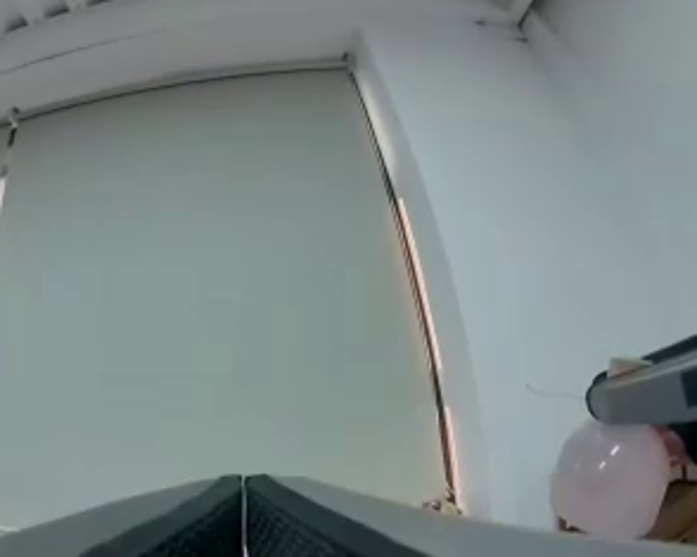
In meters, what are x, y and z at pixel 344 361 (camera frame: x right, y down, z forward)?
(-0.006, 0.296, 1.280)

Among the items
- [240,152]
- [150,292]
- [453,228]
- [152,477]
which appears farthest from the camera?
[240,152]

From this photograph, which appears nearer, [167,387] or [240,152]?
[167,387]

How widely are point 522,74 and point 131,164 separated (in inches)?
78.27

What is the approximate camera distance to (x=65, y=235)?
3.774 ft

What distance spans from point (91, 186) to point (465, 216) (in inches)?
59.91

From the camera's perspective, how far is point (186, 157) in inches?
54.75

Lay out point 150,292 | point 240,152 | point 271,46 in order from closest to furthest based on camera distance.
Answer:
1. point 150,292
2. point 240,152
3. point 271,46

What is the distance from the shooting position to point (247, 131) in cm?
150.1

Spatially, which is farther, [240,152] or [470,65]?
[470,65]

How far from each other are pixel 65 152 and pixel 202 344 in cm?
115.2

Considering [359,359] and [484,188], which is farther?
[484,188]

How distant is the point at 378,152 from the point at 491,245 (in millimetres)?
643

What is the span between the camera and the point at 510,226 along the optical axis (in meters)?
1.391

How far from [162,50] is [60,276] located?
118.5cm

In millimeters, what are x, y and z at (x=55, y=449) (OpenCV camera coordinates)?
(-1004, 623, 898)

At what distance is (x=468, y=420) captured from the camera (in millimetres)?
1201

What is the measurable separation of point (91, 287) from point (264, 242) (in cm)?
70.5

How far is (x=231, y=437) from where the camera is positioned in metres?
1.092

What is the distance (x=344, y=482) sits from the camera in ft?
3.759

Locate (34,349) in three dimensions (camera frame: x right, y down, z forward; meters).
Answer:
(-1.161, 0.266, 0.982)

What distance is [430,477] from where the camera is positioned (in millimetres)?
1233

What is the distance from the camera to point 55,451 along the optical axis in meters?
0.895
